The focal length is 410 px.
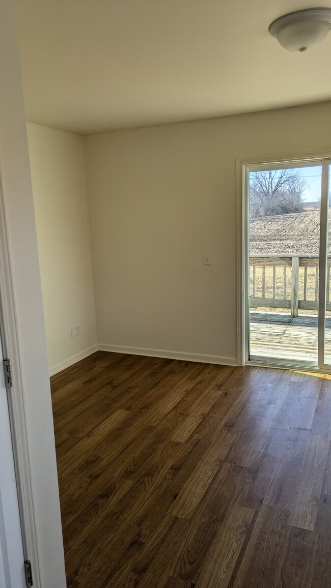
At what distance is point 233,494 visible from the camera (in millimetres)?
2299

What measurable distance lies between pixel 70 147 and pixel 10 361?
3547mm

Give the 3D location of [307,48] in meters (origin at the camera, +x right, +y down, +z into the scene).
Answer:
(0.75, -1.29, 2.13)

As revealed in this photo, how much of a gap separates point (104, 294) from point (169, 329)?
3.03 feet

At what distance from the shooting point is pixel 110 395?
371 centimetres

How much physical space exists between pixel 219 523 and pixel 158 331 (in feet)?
8.95

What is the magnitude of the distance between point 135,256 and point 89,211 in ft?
2.57

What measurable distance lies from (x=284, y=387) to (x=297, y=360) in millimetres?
573

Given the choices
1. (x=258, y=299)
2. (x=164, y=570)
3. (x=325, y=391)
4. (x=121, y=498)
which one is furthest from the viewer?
(x=258, y=299)

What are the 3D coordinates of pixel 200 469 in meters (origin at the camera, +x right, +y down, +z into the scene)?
(0.22, 1.10, 2.54)

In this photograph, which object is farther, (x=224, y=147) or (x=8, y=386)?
(x=224, y=147)

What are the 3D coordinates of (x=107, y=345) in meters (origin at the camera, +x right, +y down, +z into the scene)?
(-0.71, 0.63, 5.01)

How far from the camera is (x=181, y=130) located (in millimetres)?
4156

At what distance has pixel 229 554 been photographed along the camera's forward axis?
1.88 m

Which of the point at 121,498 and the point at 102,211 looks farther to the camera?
the point at 102,211

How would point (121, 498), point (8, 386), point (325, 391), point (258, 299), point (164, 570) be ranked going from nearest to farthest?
point (8, 386) < point (164, 570) < point (121, 498) < point (325, 391) < point (258, 299)

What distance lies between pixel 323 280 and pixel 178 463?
2.27 meters

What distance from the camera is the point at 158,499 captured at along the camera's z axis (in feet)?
7.48

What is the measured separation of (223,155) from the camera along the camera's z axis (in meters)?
4.04

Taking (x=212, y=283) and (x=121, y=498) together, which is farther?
(x=212, y=283)

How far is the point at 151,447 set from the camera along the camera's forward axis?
280 cm

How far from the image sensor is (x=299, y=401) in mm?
3436

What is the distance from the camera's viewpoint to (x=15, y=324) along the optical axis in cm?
141
